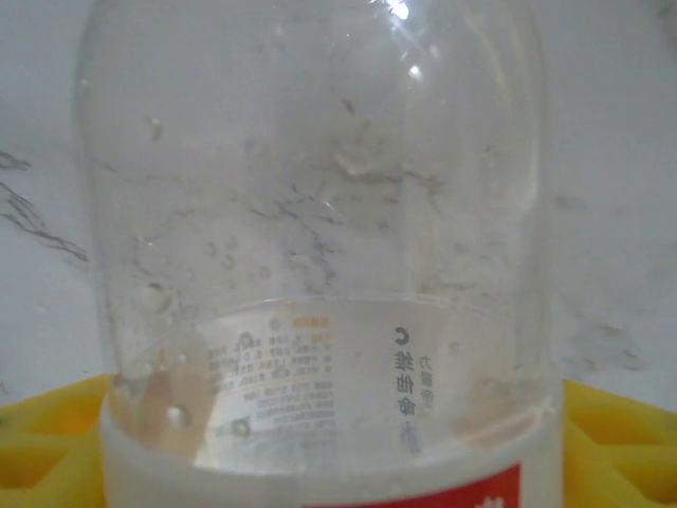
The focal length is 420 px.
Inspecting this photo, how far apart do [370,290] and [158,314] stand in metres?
0.062

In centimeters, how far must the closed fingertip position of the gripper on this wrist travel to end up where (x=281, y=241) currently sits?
4.2

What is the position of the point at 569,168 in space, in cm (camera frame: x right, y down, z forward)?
(6.3, -2.3, 11.1)

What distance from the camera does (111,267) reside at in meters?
0.117

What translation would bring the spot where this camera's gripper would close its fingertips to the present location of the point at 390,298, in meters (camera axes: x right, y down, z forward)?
(0.014, -0.016, 0.024)

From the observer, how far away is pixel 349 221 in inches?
4.50

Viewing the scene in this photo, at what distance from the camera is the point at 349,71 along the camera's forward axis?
4.15 inches

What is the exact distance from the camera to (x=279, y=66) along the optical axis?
105 millimetres

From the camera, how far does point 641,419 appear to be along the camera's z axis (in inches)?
2.60

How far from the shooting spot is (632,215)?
11.4cm

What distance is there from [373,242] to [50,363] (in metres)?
0.104

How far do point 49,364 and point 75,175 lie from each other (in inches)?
2.30

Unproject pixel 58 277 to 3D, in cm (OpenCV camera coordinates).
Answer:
(-8.0, 0.7, 11.8)

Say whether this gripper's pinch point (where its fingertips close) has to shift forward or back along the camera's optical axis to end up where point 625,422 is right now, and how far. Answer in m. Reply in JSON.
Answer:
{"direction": "back", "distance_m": 0.028}

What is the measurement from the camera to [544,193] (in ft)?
0.370

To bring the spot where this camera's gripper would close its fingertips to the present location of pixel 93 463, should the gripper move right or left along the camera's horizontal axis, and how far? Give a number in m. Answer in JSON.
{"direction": "left", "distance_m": 0.034}

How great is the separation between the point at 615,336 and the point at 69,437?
0.137 meters

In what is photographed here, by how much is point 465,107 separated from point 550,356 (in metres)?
0.077

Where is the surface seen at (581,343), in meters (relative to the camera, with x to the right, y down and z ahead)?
(0.073, 0.027, 0.123)

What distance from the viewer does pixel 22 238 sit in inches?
4.52

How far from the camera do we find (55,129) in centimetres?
10.8

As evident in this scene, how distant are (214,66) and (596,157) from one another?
0.340 feet
